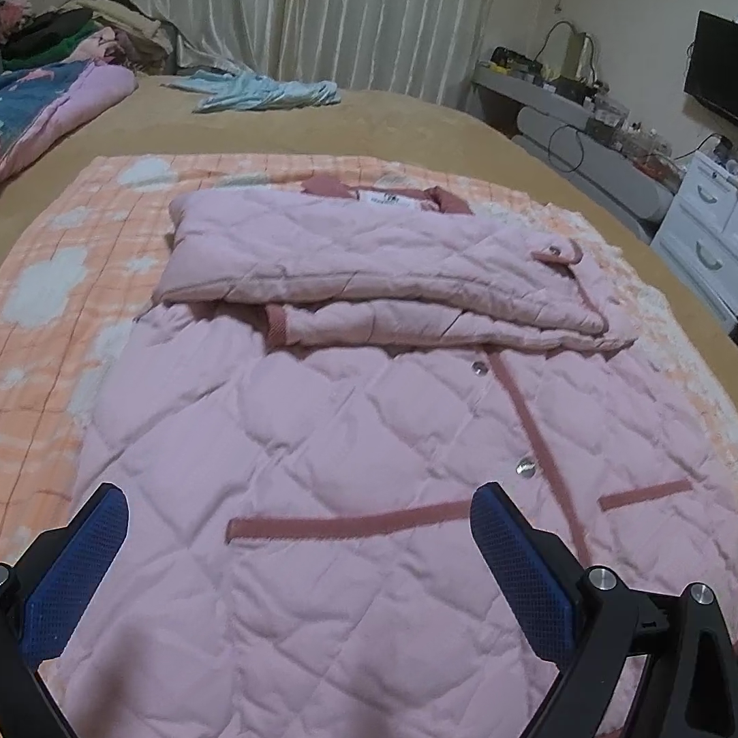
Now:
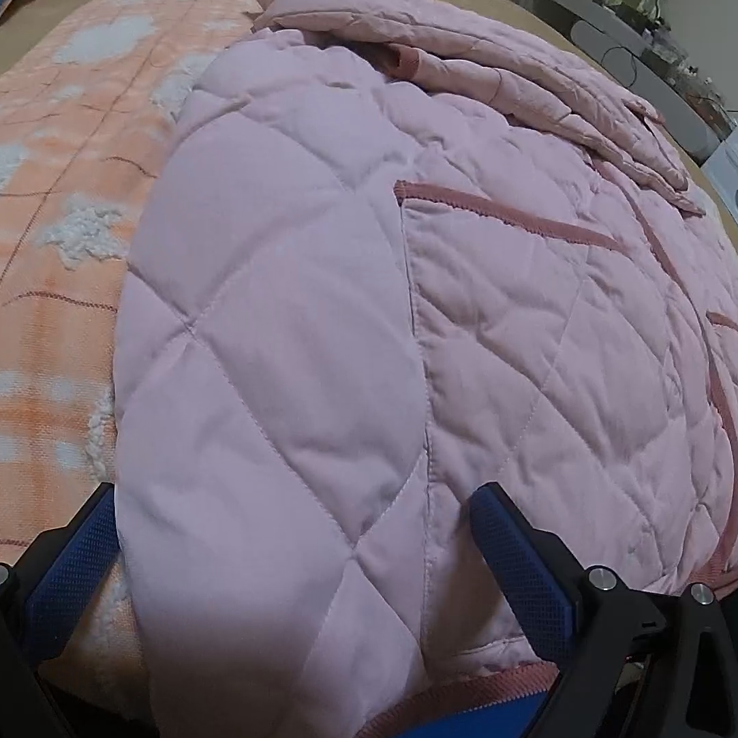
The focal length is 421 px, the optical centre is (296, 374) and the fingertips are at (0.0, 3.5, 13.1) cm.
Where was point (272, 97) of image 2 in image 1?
[140, 443]
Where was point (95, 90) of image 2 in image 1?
[30, 383]
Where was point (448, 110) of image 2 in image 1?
[313, 381]
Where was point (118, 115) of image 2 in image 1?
[50, 417]
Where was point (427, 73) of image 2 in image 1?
[296, 338]
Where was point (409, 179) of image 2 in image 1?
[241, 514]
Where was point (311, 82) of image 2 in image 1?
[177, 406]
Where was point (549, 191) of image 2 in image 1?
[394, 463]
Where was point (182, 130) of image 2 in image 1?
[80, 482]
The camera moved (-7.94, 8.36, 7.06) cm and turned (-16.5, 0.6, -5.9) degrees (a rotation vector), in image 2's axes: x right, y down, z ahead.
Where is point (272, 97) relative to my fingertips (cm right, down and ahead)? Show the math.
Match in image 1: (140, 443)
Lens distortion: too large to triangulate
Depth by eye ≈ 15.0 cm
Right of the camera ≈ -1.0 cm
Down from the camera ≈ -11.7 cm
Offset = (right, down, depth) − fingertips = (-1.0, -11.7, 15.0) − (0.0, 3.5, 13.1) = (-1.0, -15.2, 1.9) cm
Between the fingers? no
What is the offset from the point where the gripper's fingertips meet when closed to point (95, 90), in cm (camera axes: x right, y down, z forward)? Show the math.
Match in image 1: (30, 383)
Lens distortion: too large to triangulate
Depth by eye ≈ 20.0 cm
Right of the camera ≈ -12.8 cm
Down from the camera ≈ -18.1 cm
Offset = (right, down, depth) − fingertips = (-12.8, -18.1, 20.0) − (0.0, 3.5, 13.1) = (-12.8, -21.6, 6.9) cm
Between the fingers? no
